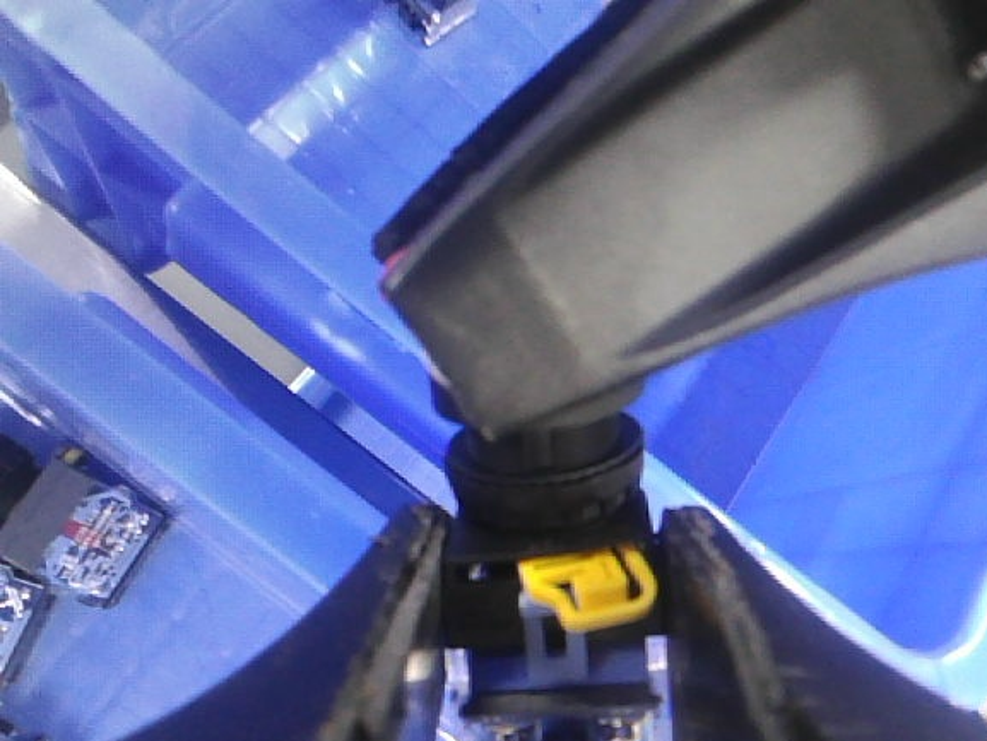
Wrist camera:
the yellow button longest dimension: 15 millimeters
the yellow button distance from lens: 103 millimeters
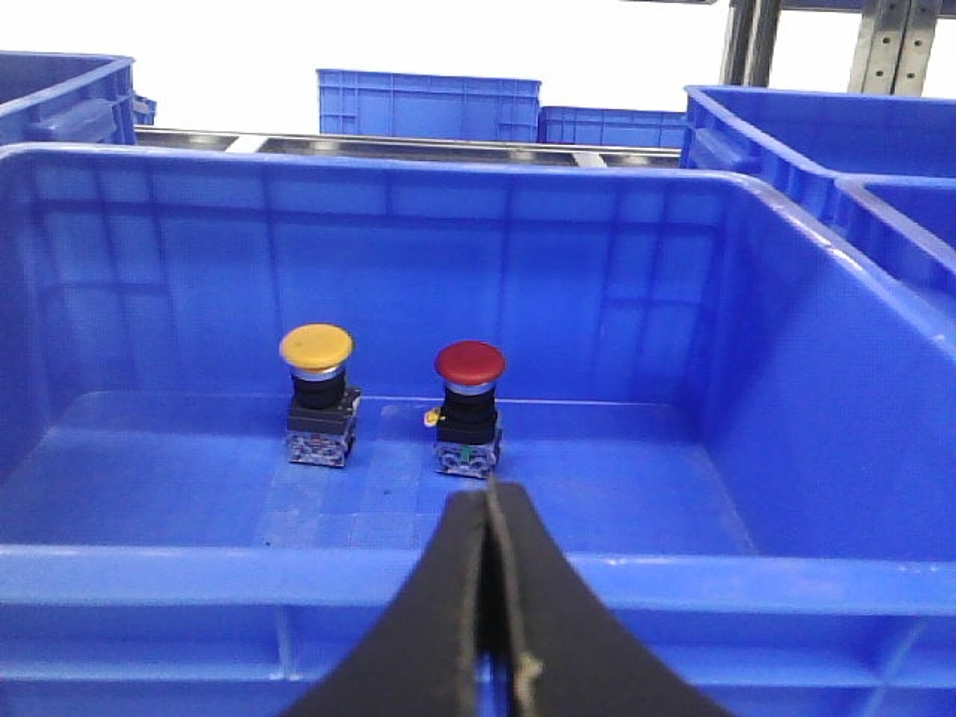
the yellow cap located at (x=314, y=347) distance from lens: 399 millimeters
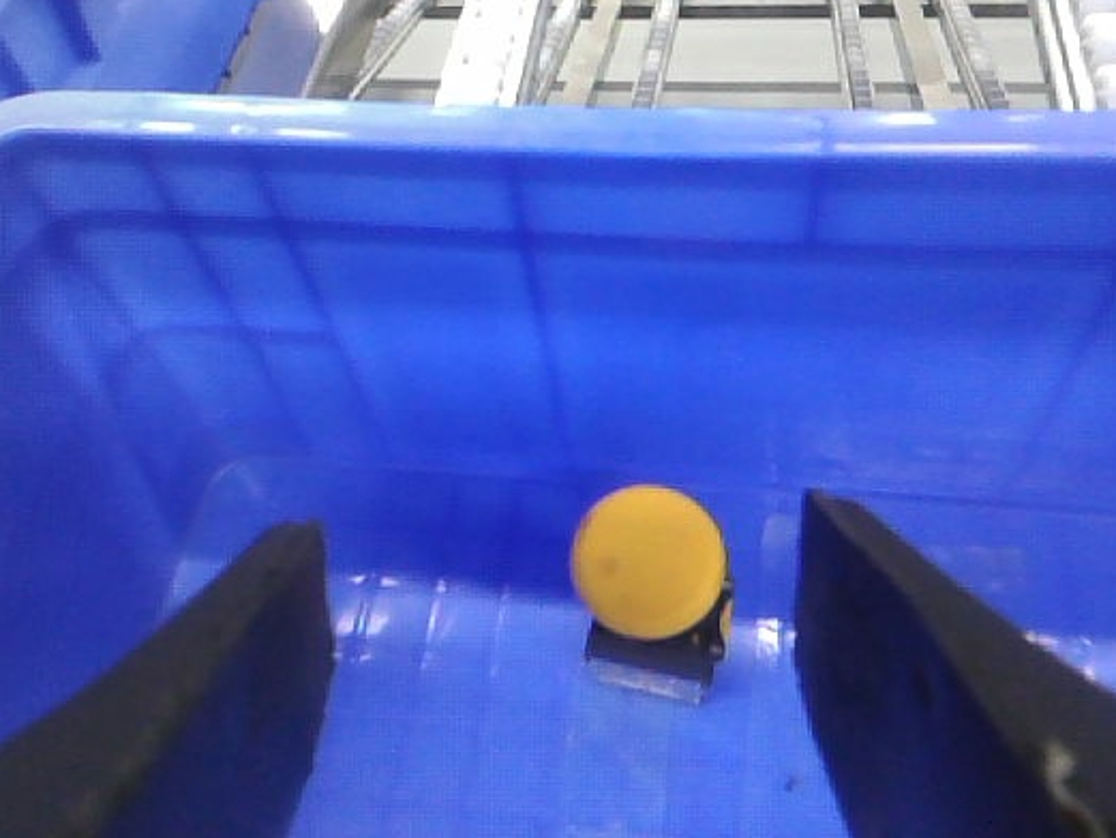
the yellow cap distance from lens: 263 millimeters
